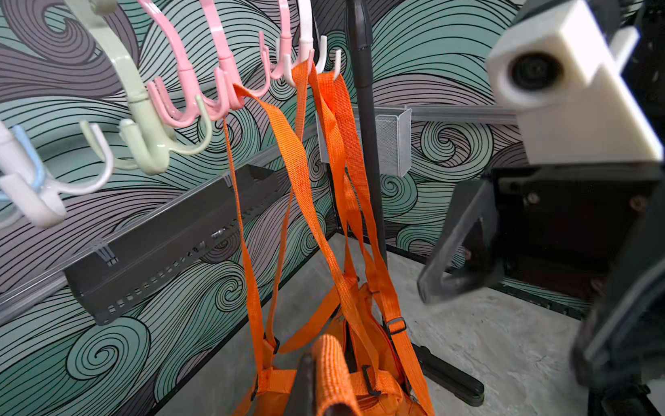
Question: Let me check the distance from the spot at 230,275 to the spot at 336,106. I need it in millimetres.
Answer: It comes to 598mm.

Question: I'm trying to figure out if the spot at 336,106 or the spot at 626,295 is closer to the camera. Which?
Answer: The nearer one is the spot at 626,295.

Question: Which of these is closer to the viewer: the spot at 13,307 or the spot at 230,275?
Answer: Closer: the spot at 13,307

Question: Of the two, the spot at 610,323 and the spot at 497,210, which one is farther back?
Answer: the spot at 497,210

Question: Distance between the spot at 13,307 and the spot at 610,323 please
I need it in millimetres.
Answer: Looks like 686mm.

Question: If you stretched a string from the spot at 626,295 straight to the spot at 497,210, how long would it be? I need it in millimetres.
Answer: I'd say 84mm.

